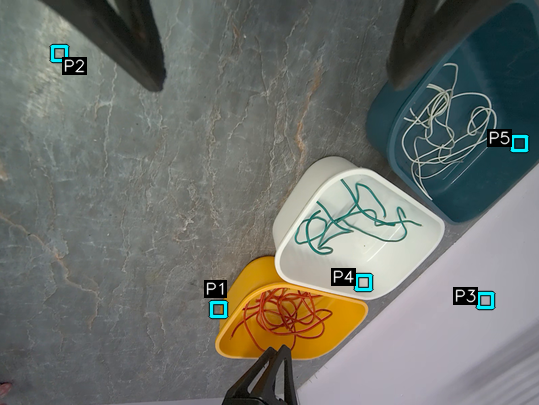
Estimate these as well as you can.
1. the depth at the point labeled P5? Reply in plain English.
Maybe 11.8 in.
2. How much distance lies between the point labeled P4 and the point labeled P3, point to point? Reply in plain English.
That's roughly 10.8 in.
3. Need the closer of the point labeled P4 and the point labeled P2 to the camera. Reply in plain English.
I'd say the point labeled P2.
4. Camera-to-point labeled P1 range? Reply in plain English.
I'd estimate 15.4 in.
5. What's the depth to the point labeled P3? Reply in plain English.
It's roughly 16.7 in from the lens.
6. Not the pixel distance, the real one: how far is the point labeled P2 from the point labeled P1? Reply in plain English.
Estimated: 13.9 in.
